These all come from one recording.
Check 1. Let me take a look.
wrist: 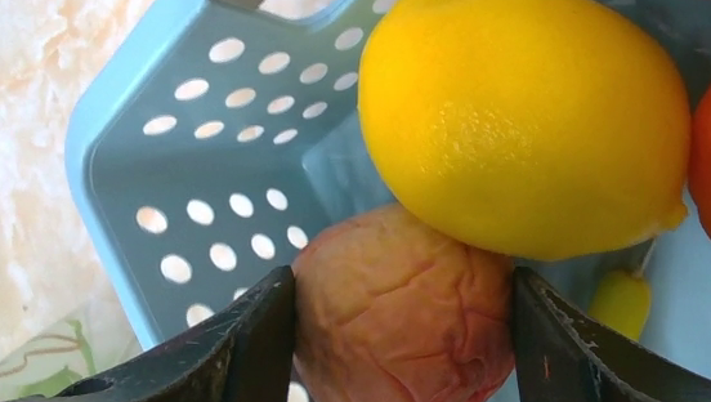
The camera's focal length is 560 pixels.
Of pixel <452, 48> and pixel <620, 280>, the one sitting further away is pixel <620, 280>.
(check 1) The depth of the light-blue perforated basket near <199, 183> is 17.4 cm.
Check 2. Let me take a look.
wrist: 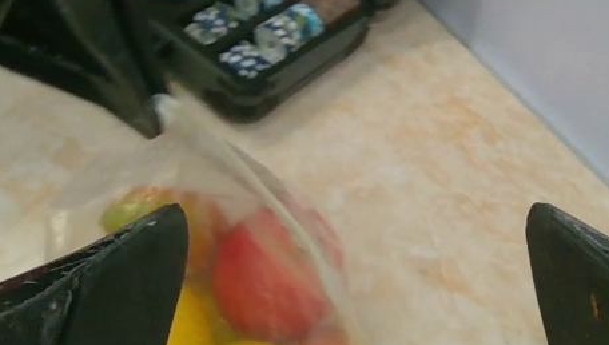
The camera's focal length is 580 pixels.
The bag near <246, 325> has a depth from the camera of 31.1 cm.
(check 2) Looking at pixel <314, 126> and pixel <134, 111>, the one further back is pixel <314, 126>.
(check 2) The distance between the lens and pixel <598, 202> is 57.8 cm.
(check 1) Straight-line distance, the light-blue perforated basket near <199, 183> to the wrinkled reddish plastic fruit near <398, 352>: 8.6 cm.
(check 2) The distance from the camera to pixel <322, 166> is 52.5 cm.
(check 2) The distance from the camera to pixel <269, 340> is 30.5 cm.
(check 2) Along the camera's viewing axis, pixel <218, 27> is 53.0 cm out.
